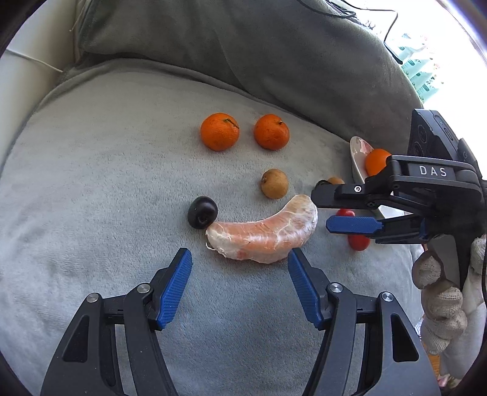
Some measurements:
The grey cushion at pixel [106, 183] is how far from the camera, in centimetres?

12 cm

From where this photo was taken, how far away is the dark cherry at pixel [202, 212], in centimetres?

13 cm

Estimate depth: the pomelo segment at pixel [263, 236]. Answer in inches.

5 in

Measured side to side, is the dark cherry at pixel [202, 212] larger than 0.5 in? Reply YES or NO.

YES

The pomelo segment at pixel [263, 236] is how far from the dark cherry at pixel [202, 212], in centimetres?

5 cm

